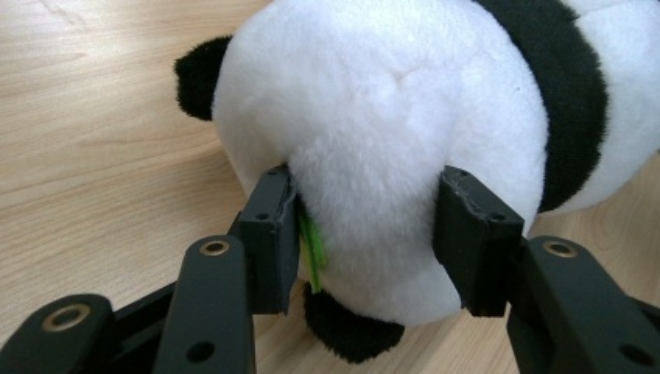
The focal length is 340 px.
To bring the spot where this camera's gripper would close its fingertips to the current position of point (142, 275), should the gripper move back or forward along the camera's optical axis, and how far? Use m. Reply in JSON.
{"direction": "forward", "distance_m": 0.022}

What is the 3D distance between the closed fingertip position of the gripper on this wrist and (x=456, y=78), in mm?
50

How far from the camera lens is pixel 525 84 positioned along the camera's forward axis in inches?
4.71

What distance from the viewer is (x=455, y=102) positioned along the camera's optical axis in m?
0.112

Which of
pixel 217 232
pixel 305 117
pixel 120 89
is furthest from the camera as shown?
pixel 120 89

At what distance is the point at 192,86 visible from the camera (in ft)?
0.475

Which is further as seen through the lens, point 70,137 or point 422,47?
point 70,137

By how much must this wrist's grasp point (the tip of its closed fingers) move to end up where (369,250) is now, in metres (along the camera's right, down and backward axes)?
(0.003, 0.019, -0.002)

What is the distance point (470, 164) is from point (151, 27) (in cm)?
21.2

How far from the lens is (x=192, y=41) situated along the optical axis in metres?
0.217

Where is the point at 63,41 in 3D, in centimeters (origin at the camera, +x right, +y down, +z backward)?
(-14.6, -7.9, -18.3)

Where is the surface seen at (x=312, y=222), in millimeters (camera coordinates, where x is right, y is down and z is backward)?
(-6, 11, -107)

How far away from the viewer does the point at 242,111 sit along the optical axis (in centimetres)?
12.0

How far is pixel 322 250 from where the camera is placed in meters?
0.113

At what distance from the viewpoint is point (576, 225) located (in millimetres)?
253

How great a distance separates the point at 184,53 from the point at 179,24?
0.098 ft

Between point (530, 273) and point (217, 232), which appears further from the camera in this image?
point (217, 232)

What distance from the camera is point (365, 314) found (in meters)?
0.128

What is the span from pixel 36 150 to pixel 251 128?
0.105 metres

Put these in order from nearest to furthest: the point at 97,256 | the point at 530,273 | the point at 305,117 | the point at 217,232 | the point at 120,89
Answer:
1. the point at 530,273
2. the point at 305,117
3. the point at 97,256
4. the point at 217,232
5. the point at 120,89

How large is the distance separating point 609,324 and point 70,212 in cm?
17.2

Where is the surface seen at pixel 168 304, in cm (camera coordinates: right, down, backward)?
(-3.4, 2.5, -7.1)

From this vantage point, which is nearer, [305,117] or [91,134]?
[305,117]

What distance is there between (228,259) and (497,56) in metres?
0.111

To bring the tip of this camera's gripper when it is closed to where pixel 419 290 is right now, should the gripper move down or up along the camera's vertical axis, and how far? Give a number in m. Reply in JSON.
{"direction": "down", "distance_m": 0.035}

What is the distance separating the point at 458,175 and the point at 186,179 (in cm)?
12.6

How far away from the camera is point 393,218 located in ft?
0.333
